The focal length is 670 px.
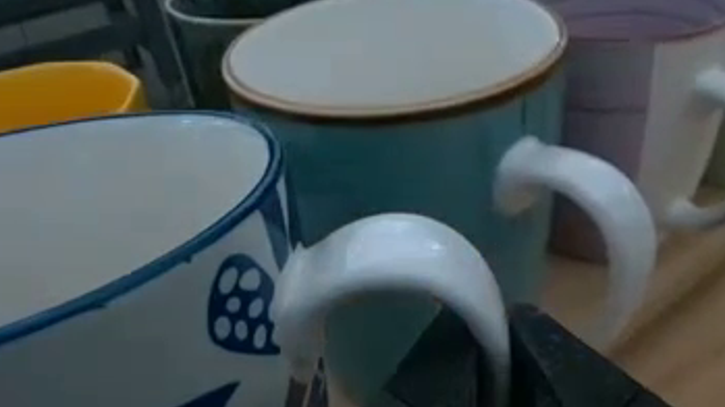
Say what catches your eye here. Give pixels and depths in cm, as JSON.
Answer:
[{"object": "patterned mug", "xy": [15, 300], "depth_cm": 13.4}]

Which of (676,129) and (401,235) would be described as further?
(676,129)

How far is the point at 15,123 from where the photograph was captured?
0.824 feet

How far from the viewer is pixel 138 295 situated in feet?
0.25

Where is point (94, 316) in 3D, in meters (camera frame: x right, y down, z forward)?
(-0.028, 0.012, 0.073)

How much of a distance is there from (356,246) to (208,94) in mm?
168

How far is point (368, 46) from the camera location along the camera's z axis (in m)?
0.18

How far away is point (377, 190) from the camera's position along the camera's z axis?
0.16m

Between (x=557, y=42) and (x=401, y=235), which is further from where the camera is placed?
(x=557, y=42)

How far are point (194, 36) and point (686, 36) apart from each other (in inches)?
6.37

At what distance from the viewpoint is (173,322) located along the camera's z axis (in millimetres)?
80

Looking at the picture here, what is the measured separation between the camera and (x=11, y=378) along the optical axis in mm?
69

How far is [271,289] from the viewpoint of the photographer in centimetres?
9.4

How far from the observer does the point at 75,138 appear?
13.3cm

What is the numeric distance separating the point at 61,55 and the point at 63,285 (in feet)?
9.09

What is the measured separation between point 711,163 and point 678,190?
0.114ft

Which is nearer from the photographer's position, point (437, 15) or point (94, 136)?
point (94, 136)

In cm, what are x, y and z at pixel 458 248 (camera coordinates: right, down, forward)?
(1.3, 0.6, 9.2)
